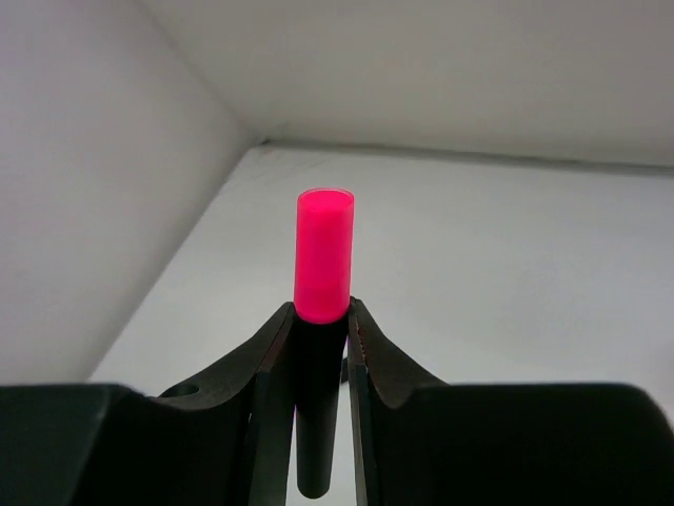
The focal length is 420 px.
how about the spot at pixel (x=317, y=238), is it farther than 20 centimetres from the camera no
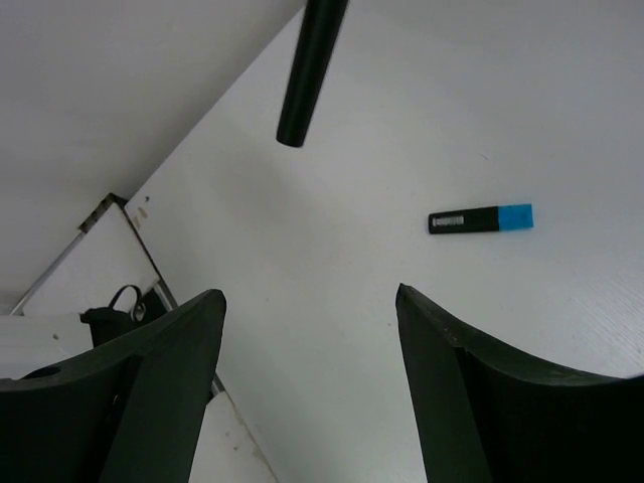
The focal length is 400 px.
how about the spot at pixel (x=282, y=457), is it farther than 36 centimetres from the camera yes
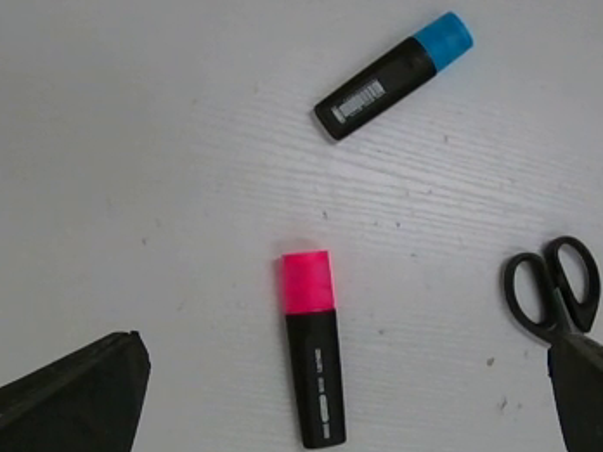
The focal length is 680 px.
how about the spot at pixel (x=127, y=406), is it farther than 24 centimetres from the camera no
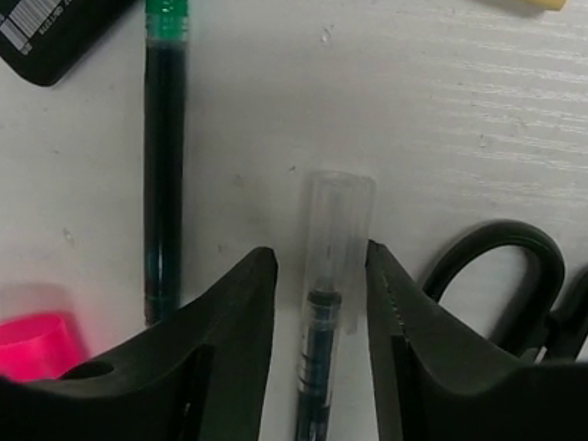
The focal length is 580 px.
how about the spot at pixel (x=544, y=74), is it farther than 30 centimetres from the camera no
